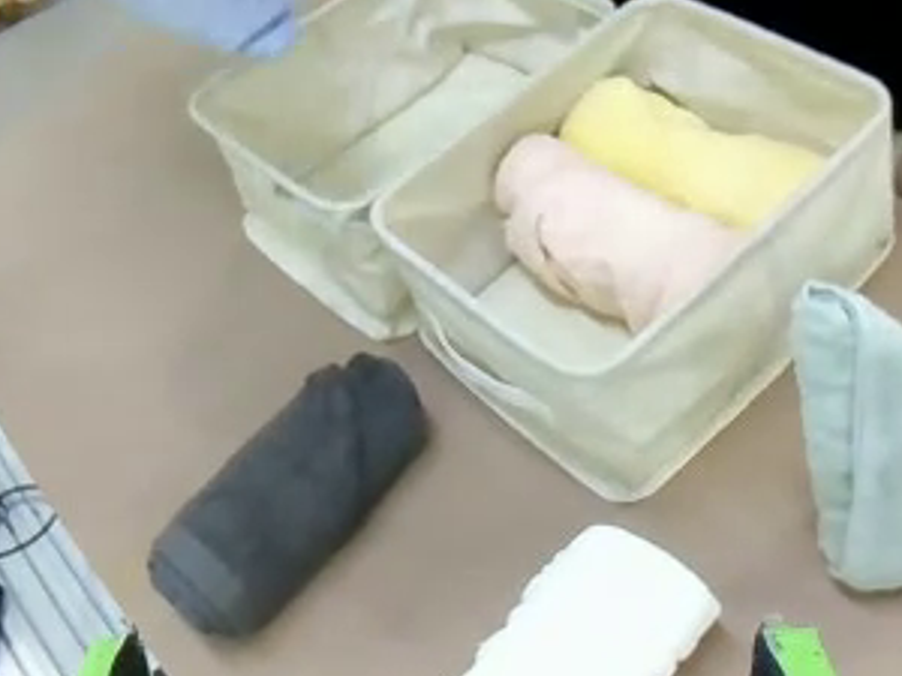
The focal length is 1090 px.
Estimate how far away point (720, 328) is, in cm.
60.4
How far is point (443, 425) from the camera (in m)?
0.736
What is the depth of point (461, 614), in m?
0.648
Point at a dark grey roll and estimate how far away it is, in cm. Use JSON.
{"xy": [305, 482], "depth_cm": 65.7}
